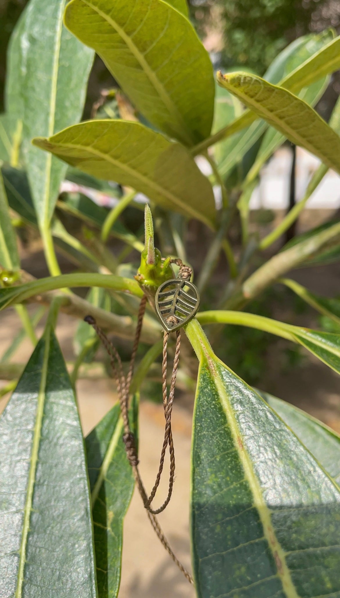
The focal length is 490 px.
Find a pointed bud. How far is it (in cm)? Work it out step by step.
Position in the image: (149, 237)
Edge pixels: (146, 203), (152, 264)
Size in the image = √((152 - 146)² + (264 - 203)²) = 61 px
Physical size ≈ 1.6 cm
Depth = focal length × physical size / size in the image = 490 × 1.6 / 61 = 12.9 cm
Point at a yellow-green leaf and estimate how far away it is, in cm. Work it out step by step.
Position in the image: (137, 163)
Edge pixels: (39, 138), (213, 195)
Size in the image = √((213 - 39)² + (195 - 138)²) = 183 px
Physical size ≈ 6.3 cm
Depth = focal length × physical size / size in the image = 490 × 6.3 / 183 = 16.9 cm
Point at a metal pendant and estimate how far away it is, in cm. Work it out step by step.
Position in the image: (176, 303)
Edge pixels: (168, 332), (183, 279)
Size in the image = √((183 - 168)² + (332 - 279)²) = 55 px
Physical size ≈ 1.5 cm
Depth = focal length × physical size / size in the image = 490 × 1.5 / 55 = 13.4 cm
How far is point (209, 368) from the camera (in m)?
0.133
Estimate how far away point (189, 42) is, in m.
0.158
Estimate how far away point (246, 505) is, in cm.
11.8
